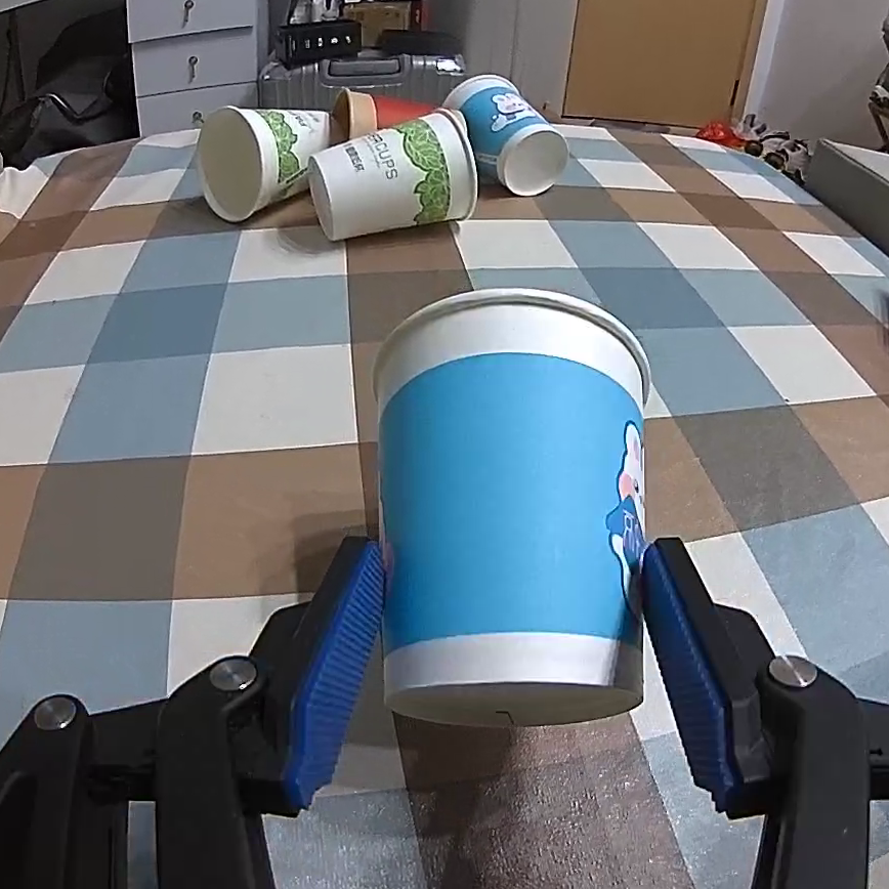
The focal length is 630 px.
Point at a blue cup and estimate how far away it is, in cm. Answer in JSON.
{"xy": [509, 396], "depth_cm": 12.7}
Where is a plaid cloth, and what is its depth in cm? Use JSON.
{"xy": [99, 442], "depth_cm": 21.0}
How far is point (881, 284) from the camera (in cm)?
40.6
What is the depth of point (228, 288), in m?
0.303
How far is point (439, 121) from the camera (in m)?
0.335
